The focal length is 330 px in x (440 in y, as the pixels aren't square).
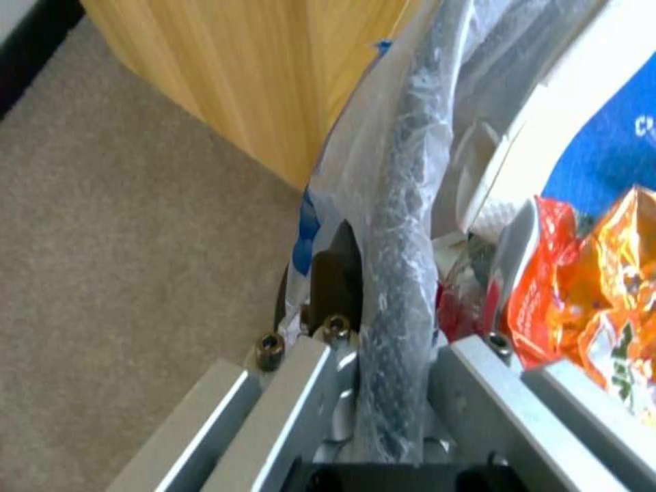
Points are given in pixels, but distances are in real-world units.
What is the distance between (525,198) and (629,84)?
0.162ft

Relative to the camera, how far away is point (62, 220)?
1.498 feet

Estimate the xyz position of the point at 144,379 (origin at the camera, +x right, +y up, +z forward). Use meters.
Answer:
(-0.222, -0.118, 0.400)

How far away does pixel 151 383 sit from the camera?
39.8 centimetres

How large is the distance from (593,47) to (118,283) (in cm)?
49.2

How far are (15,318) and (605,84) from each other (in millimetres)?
598

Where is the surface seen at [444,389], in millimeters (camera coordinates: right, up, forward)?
(32, -29, 91)

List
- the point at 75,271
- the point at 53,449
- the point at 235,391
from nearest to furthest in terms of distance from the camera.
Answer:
1. the point at 235,391
2. the point at 53,449
3. the point at 75,271

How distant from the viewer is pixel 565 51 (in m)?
0.13

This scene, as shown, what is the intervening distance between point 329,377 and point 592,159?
131 mm

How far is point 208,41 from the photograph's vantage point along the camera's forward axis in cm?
31.9

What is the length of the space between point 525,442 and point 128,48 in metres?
0.56

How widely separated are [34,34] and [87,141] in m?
0.15

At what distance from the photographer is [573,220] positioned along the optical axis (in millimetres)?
127

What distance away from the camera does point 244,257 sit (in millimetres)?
435

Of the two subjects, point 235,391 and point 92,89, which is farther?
point 92,89

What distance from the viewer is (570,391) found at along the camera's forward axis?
73mm

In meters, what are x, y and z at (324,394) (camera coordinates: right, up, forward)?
(-0.001, -0.029, 0.089)

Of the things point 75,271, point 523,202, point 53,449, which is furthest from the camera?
point 75,271

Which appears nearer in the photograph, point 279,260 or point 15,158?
point 279,260

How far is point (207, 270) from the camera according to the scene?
0.43 m

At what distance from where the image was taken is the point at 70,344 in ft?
1.36

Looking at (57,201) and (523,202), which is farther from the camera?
(57,201)
